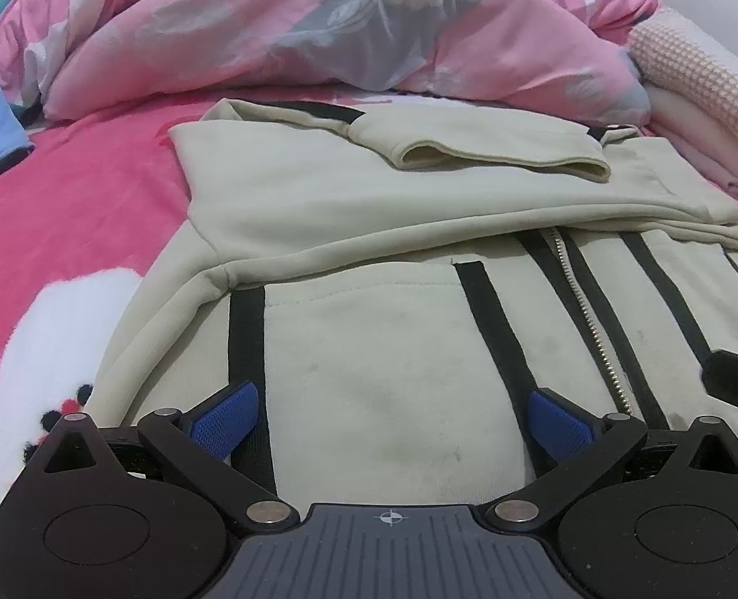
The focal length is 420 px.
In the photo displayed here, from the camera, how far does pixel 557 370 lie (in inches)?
6.28

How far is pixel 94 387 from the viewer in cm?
13.0

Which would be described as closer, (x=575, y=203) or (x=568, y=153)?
(x=575, y=203)

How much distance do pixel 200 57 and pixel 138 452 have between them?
42.1cm

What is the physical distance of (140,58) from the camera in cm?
33.9

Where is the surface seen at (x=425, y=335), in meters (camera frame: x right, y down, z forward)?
(0.022, 0.015, 0.166)

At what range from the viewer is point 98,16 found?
312 millimetres

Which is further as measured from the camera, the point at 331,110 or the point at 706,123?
the point at 706,123

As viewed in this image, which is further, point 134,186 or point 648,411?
point 134,186

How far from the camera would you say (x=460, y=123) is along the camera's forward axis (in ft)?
0.966

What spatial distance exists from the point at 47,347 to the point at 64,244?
8.3 cm

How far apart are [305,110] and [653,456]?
305 millimetres

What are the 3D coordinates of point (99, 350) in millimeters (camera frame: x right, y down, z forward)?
(-118, 22, 155)

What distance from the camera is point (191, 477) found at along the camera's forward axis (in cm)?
6.9

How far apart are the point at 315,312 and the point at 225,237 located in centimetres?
5.8

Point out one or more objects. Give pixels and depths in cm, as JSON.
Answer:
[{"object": "pink duvet", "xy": [334, 18], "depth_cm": 35.6}, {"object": "silver zip", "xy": [586, 309], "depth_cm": 18.1}]

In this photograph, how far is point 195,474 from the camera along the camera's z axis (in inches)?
2.74

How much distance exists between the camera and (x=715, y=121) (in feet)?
1.169
